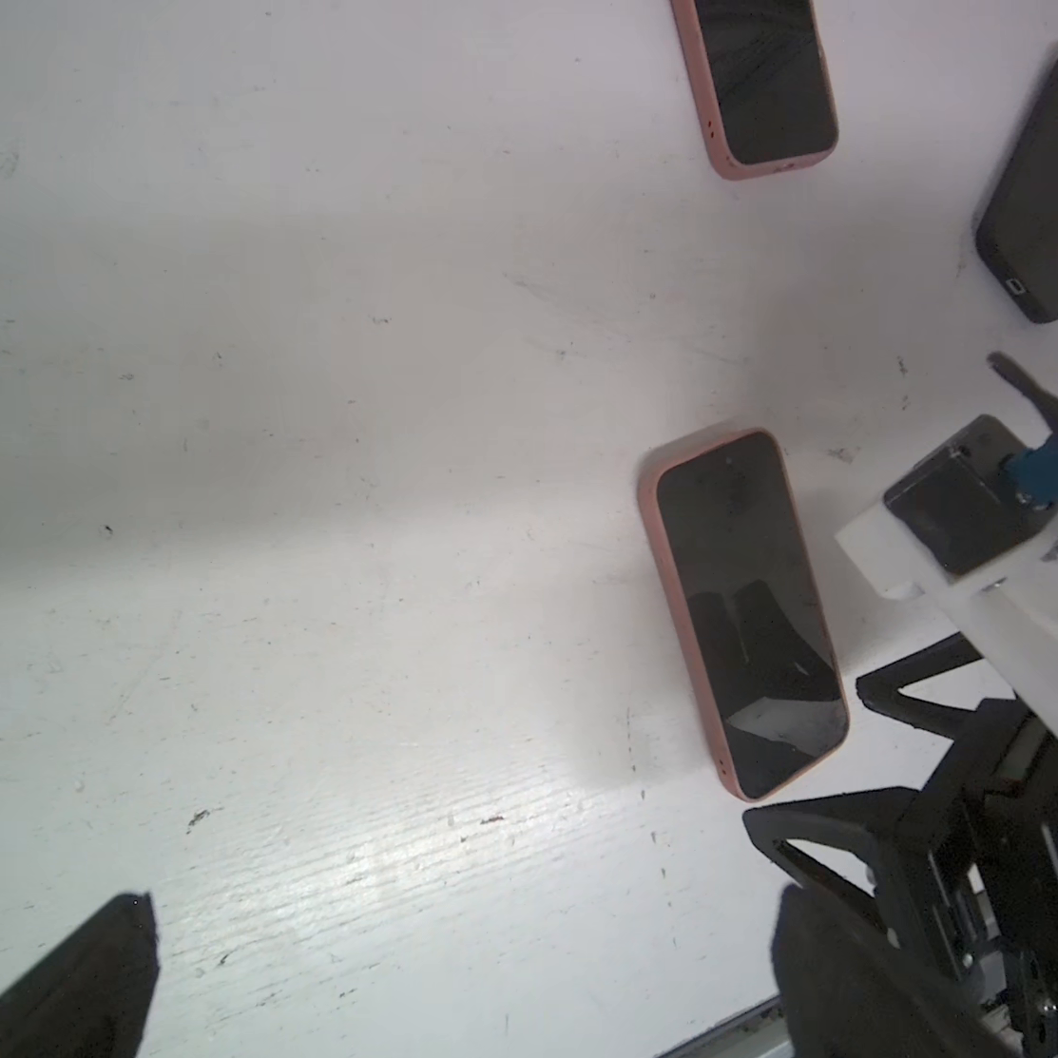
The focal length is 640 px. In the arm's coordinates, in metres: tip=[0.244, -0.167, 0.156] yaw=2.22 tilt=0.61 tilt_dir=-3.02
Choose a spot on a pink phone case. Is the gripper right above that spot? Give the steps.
Pink phone case: at (726, 163)
Spot straight below the gripper: (336, 728)
Offset right in the picture ≈ 0.171 m
Offset up in the picture ≈ 0.229 m
Picture right, in the arm's axes = (cos(yaw), sin(yaw)) = (cos(2.22), sin(2.22)) = (-0.605, 0.797)
Picture up, in the arm's axes = (-sin(yaw), cos(yaw)) = (-0.797, -0.605)
Move = offset right · picture right + offset up · picture up = 0.171 · (-0.605, 0.797) + 0.229 · (-0.797, -0.605) = (-0.286, -0.002) m
Target = tip + move = (0.244, -0.167) + (-0.286, -0.002) = (-0.042, -0.169) m
Length of the move = √((-0.286)² + (-0.002)²) = 0.286 m
Lined up (within 0.02 m)? 0.286 ≥ 0.02, so no
